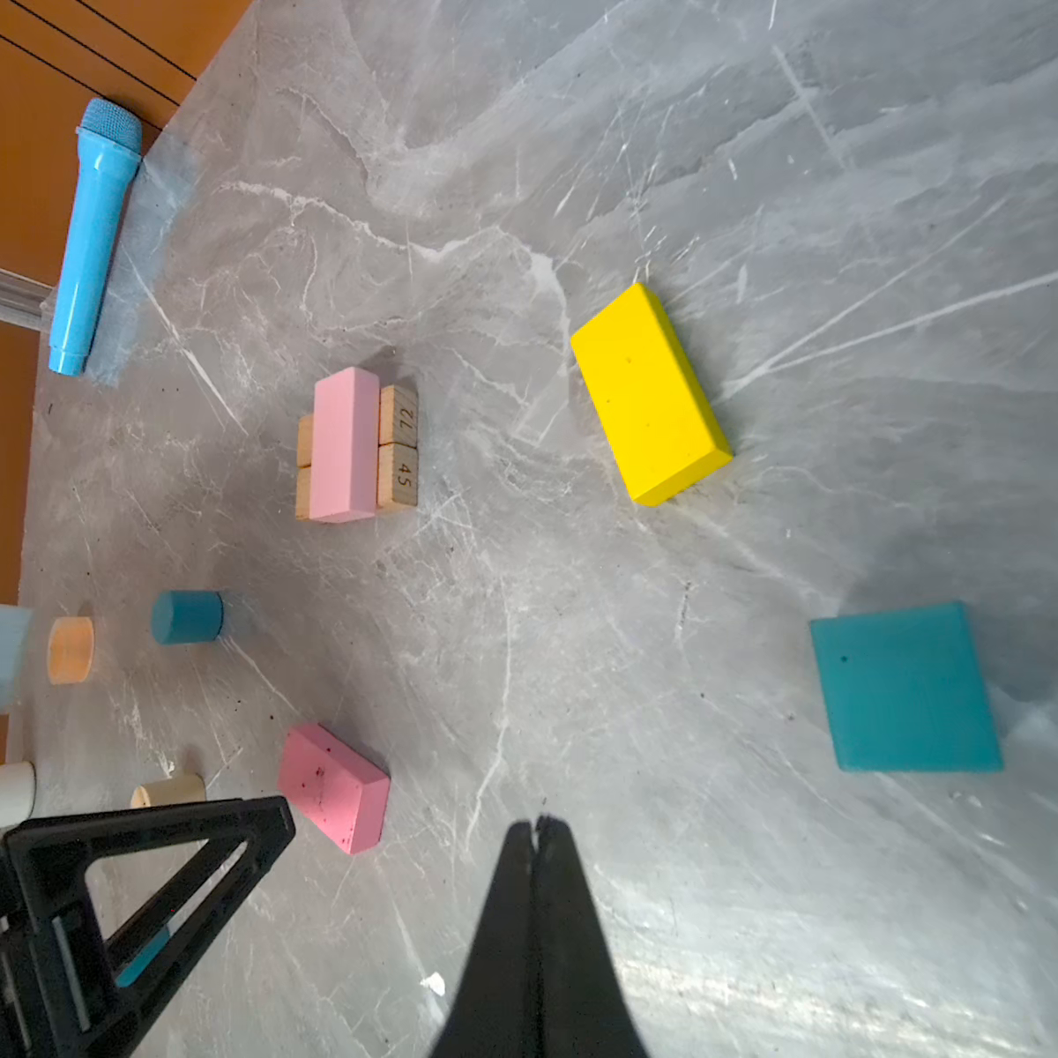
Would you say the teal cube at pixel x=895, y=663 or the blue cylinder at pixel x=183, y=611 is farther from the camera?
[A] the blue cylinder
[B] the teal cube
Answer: [A] the blue cylinder
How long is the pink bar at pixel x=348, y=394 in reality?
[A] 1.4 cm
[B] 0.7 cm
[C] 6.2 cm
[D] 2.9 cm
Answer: [C] 6.2 cm
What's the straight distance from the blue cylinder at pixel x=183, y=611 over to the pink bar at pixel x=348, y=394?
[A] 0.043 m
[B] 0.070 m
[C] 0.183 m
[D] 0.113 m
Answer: [C] 0.183 m
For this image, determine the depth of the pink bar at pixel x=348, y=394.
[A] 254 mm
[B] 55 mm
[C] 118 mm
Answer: [A] 254 mm
